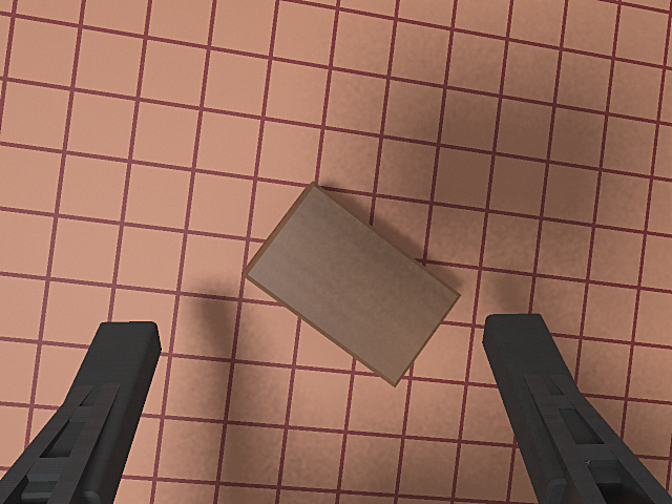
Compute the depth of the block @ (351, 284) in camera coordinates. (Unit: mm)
Depth: 160 mm.
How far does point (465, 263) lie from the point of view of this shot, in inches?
7.4 in from the camera.
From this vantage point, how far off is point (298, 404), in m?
Somewhere near 0.181 m.
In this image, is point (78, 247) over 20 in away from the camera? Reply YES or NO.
NO
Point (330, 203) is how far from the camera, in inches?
Roughly 6.3 in.
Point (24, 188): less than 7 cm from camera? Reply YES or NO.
NO
